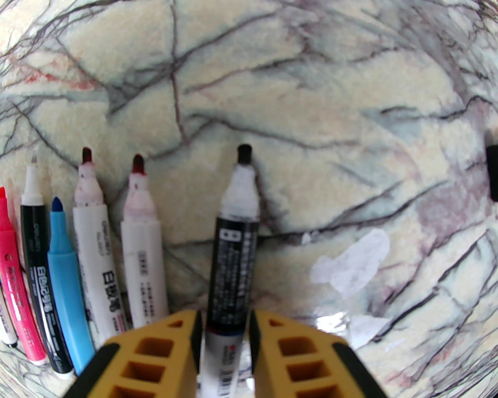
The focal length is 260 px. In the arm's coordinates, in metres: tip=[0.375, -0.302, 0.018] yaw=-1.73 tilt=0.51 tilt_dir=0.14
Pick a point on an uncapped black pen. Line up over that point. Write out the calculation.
Uncapped black pen: at (233, 252)
Where the gripper would land: (213, 310)
Error right in the image: about 0.008 m
Error up in the image: about 0.026 m
Image right, in the arm's axes = (cos(yaw), sin(yaw)) = (cos(-1.73), sin(-1.73)) = (-0.159, -0.987)
Image up, in the arm's axes = (-sin(yaw), cos(yaw)) = (0.987, -0.159)
Move = error right * image right + error up * image up = 0.008 * (-0.159, -0.987) + 0.026 * (0.987, -0.159) = (0.024, -0.012) m
Target = tip + move = (0.375, -0.302) + (0.024, -0.012) = (0.399, -0.314) m
Distance to move = sqrt(0.024^2 + (-0.012)^2) = 0.027 m
Already lined up (within 0.02 m)? 0.027 >= 0.02, so no
